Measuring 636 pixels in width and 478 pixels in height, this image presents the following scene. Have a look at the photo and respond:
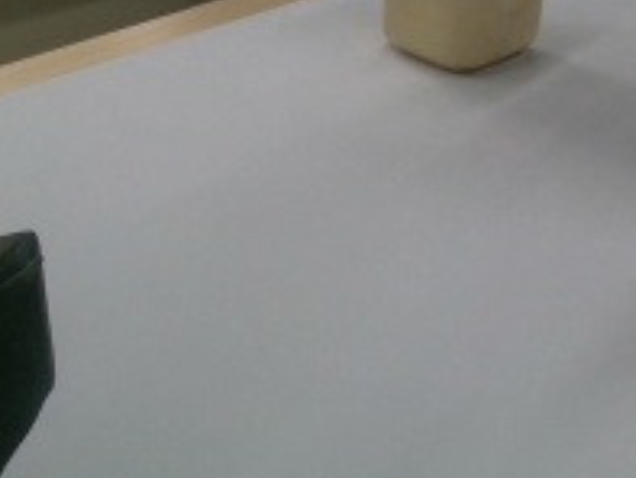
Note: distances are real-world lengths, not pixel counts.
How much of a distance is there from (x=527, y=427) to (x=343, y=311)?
76mm

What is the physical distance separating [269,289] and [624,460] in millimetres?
133

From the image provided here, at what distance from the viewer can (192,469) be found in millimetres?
207

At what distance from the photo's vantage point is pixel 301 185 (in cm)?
33.1

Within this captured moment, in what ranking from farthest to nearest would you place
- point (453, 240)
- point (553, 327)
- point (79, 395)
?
point (453, 240), point (553, 327), point (79, 395)

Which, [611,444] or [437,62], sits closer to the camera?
[611,444]

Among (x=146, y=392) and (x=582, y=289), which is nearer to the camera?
(x=146, y=392)

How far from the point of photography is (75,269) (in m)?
0.282

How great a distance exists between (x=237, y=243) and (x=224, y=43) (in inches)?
9.19

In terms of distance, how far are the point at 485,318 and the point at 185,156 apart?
0.577ft

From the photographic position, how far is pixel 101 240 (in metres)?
0.298

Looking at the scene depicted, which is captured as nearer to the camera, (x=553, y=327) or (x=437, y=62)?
(x=553, y=327)

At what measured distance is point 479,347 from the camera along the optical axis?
24.6 centimetres

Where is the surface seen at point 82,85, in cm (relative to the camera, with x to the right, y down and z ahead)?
(-14.7, -9.5, 42.7)

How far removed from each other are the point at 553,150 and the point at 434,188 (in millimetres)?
74

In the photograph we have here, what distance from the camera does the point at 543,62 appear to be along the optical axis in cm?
44.3

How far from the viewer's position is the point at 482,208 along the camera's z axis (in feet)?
1.032

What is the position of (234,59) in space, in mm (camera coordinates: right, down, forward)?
(-55, -118, 455)

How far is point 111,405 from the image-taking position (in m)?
0.226

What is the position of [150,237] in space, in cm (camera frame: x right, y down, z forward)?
(-7.2, -0.1, 29.9)

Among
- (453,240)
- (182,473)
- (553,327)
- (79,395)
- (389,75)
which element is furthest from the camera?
(389,75)

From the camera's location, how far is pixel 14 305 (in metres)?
0.084

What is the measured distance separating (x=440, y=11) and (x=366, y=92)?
0.211 feet
